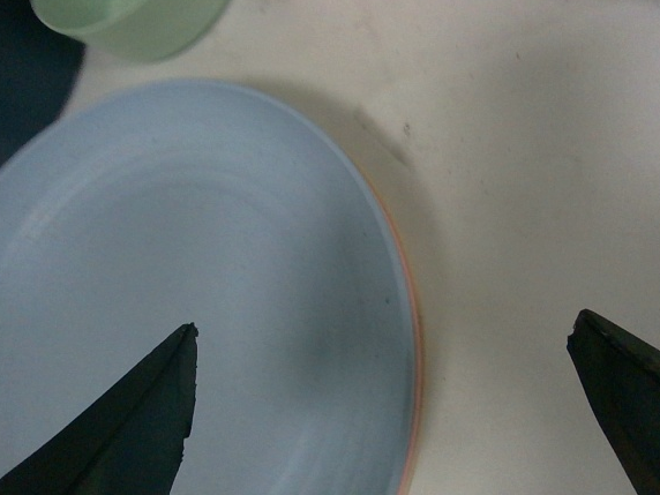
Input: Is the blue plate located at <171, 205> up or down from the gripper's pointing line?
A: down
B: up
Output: A
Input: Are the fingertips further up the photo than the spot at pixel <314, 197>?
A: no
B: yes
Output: A
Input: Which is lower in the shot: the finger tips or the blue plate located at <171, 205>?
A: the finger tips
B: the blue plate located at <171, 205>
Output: A
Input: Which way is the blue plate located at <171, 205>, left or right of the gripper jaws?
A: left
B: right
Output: A
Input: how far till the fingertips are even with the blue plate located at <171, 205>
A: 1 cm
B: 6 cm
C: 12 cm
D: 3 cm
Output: C
